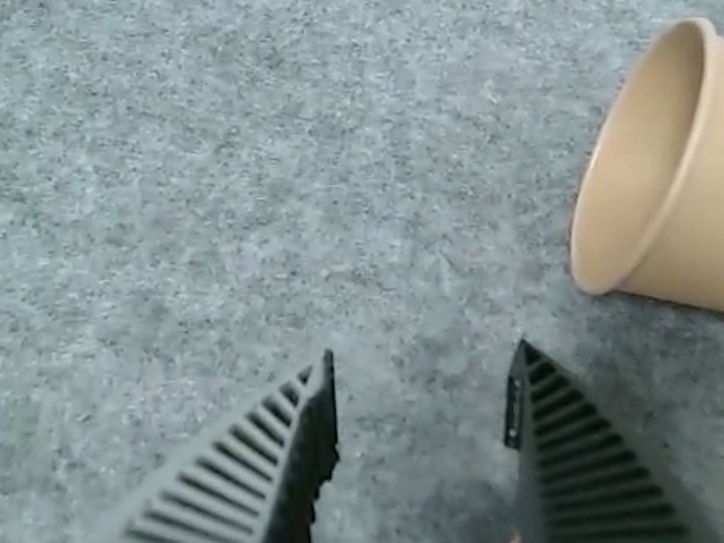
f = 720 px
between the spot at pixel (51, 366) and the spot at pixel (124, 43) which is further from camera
the spot at pixel (124, 43)
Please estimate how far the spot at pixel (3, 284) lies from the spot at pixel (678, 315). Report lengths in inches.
6.8 in
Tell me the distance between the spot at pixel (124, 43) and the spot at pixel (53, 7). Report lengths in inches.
1.1 in
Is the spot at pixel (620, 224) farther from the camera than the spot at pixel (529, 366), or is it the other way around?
the spot at pixel (620, 224)
